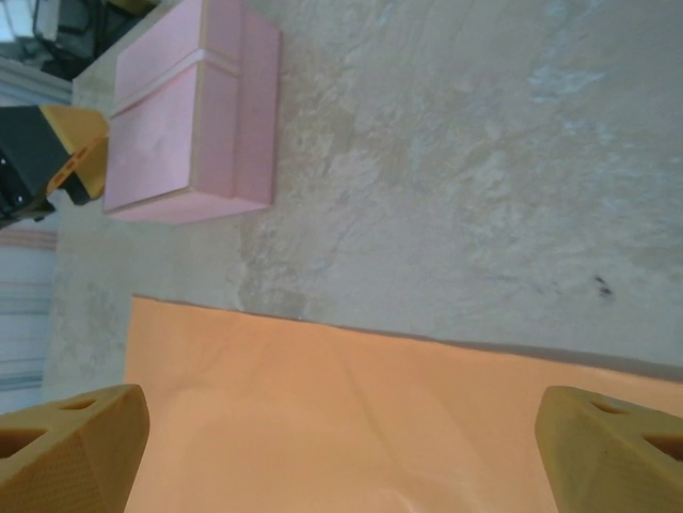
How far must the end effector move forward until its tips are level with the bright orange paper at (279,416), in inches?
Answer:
Around 5.5 inches forward.
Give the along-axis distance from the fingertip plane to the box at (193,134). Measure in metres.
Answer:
That'd be 0.209 metres.
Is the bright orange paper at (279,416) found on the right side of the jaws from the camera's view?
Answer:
No.
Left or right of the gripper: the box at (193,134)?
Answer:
Left for the box at (193,134).
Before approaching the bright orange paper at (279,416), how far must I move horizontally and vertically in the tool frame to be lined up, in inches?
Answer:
It's 1.7 inches left and 6.3 inches down in the gripper's frame.
